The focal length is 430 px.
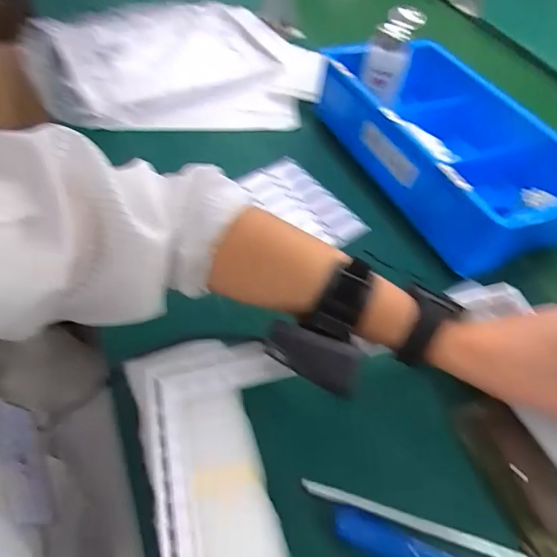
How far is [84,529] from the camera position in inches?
16.73

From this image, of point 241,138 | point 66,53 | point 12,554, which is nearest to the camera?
point 12,554

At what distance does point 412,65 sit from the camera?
1.789 feet

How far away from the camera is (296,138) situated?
614 mm

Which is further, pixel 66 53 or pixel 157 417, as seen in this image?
pixel 66 53

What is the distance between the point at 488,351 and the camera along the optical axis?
289 millimetres

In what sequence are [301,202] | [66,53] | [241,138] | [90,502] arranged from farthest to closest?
1. [66,53]
2. [241,138]
3. [301,202]
4. [90,502]

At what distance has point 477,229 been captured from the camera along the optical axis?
1.370 feet

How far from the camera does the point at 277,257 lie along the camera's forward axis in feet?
0.98

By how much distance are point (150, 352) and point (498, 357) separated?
10.43 inches

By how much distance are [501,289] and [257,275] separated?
229 millimetres

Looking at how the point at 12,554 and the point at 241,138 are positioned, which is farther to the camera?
the point at 241,138

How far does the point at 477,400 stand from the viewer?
0.37 meters

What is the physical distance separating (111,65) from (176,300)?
1.713 ft

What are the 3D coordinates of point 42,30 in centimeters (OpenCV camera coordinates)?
(-37.3, -39.1, 67.3)

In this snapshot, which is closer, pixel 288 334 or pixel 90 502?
pixel 288 334

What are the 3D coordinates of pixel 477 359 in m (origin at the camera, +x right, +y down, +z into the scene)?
(0.138, 0.056, 0.293)

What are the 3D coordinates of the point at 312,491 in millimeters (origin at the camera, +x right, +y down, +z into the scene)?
(27, 165, 337)

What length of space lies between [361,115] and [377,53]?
8.6 cm

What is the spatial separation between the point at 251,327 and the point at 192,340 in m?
0.06

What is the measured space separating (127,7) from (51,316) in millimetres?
753

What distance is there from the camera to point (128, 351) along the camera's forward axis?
1.166 ft

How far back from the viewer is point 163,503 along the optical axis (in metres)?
0.28
